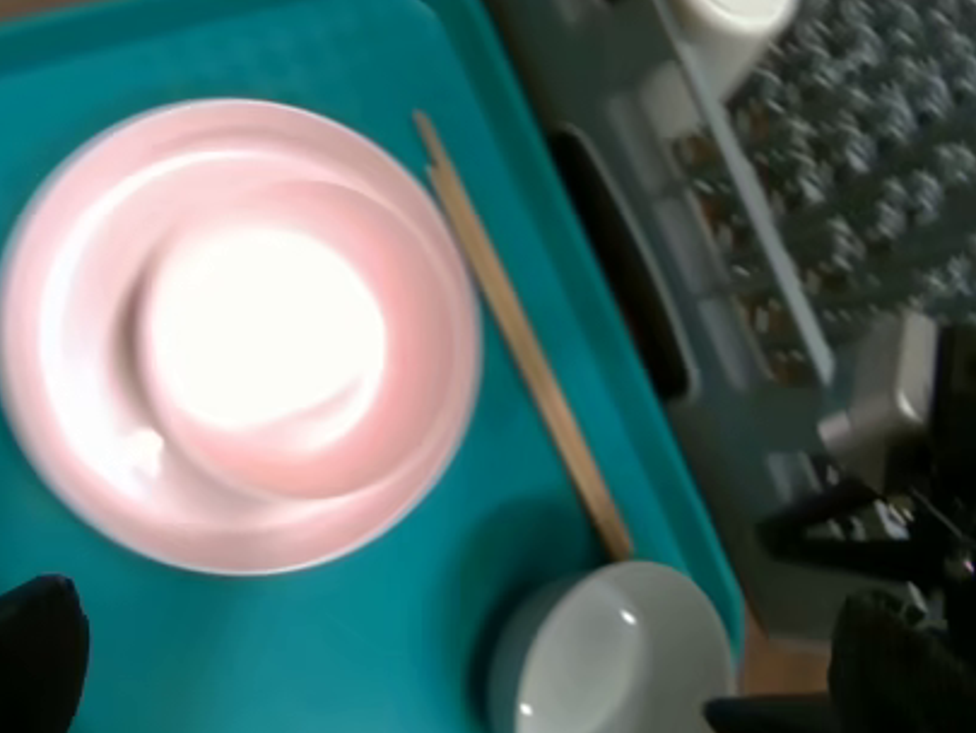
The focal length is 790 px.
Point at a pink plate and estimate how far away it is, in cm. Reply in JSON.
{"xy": [227, 186], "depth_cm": 31.7}
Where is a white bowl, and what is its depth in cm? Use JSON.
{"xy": [613, 661], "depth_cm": 38.7}
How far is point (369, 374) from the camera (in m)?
0.337
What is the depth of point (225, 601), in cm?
30.8
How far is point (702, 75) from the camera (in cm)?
32.5
